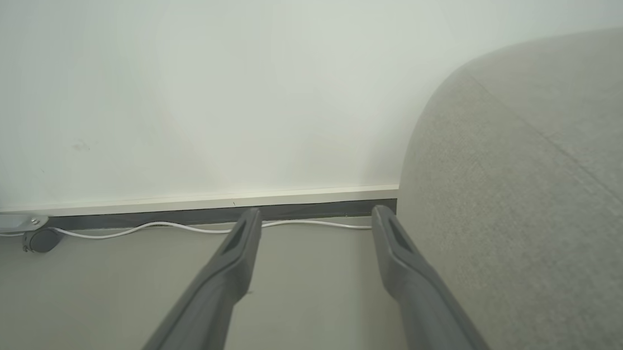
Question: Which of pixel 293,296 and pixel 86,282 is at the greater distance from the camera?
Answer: Pixel 86,282.

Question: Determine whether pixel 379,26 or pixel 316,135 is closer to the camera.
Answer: Pixel 379,26.

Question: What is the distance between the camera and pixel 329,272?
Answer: 48.9 cm.

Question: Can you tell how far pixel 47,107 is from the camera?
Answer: 48.0 cm.

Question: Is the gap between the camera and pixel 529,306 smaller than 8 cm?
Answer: No.

